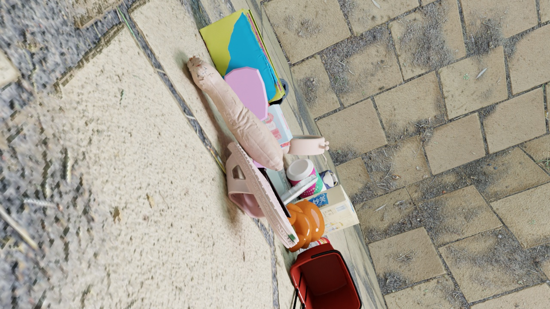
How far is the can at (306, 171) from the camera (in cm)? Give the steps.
Edge pixels: (294, 160), (313, 194)
Real span across the line of sight ≈ 12.2 cm
Span in the image = √((313 − 294)² + (194 − 160)²) = 39 px
Focal length ≈ 390 px
Depth = focal length × real span / span in the image = 390 × 12.2 / 39 = 122.0 cm
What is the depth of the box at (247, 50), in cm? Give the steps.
Edge pixels: (230, 14), (270, 103)
Real span across the line of sight ≈ 23.1 cm
Span in the image = √((270 − 230)² + (103 − 14)²) = 98 px
Depth = focal length × real span / span in the image = 390 × 23.1 / 98 = 91.9 cm
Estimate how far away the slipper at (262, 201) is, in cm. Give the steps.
Edge pixels: (227, 147), (298, 241)
Real span across the line of sight ≈ 20.3 cm
Span in the image = √((298 − 227)² + (241 − 147)²) = 118 px
Depth = focal length × real span / span in the image = 390 × 20.3 / 118 = 67.1 cm
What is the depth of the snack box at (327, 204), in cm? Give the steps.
Edge pixels: (295, 202), (340, 185)
Real span across the line of sight ≈ 13.8 cm
Span in the image = √((340 − 295)² + (202 − 185)²) = 48 px
Depth = focal length × real span / span in the image = 390 × 13.8 / 48 = 112.1 cm
